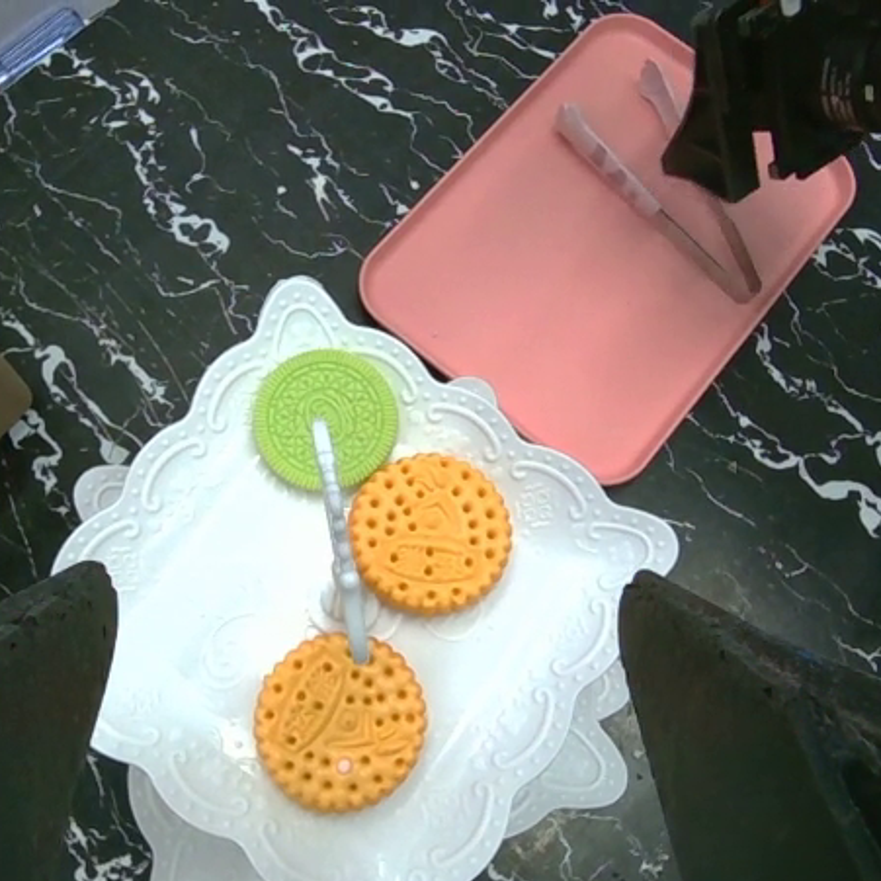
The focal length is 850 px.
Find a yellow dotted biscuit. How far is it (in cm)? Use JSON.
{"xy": [338, 708], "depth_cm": 23.3}
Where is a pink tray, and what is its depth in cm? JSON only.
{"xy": [534, 288], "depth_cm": 55.5}
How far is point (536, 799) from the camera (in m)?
0.34
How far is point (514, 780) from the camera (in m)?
0.23
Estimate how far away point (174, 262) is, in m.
0.56
